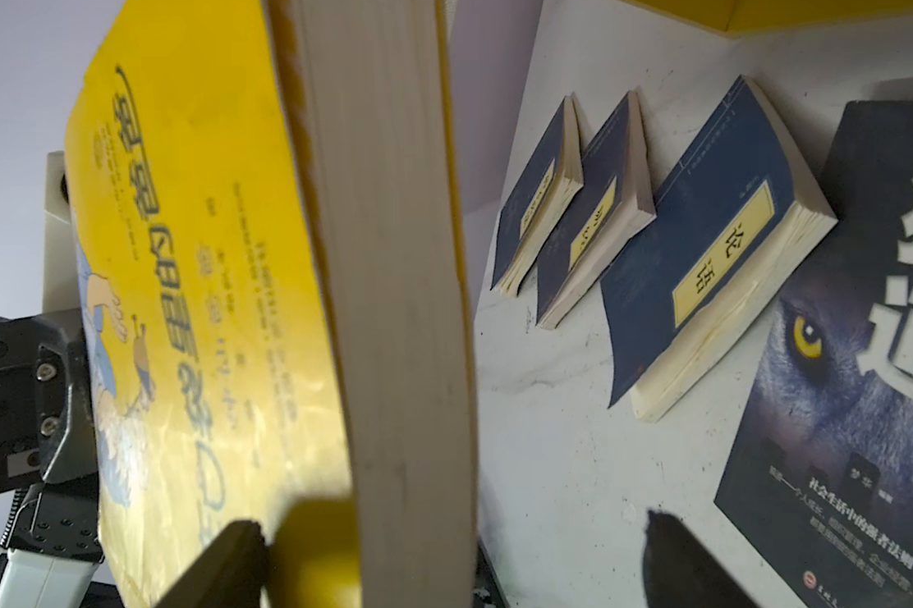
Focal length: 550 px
**Sharing only one half of the picture, right or left, which half would mostly show the yellow cartoon book?**
left

**Compared with panning left, does panning the camera right carry less or more chance of the yellow cartoon book blocking the middle of the view?**
less

